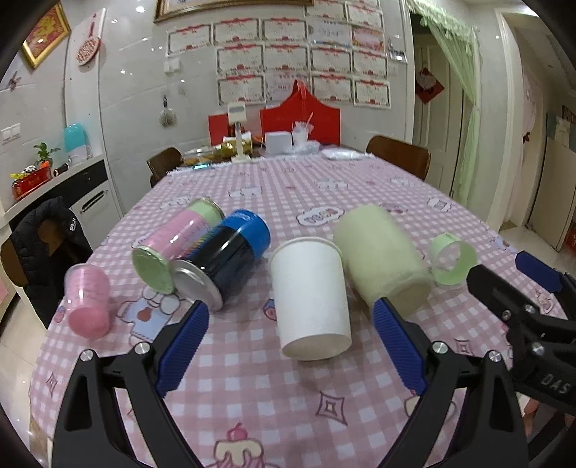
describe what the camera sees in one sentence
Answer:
A robot gripper reaches over a table with a patterned cloth and several cylindrical objects on it, in a room with chairs, a window and curtains.
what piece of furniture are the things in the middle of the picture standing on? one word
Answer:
table
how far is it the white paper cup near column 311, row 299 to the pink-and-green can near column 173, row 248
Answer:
6.1in
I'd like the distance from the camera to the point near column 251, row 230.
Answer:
9.4in
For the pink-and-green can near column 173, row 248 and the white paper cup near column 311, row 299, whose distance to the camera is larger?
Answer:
the pink-and-green can
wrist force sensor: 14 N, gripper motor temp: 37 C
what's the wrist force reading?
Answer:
14 N
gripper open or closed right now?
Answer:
open
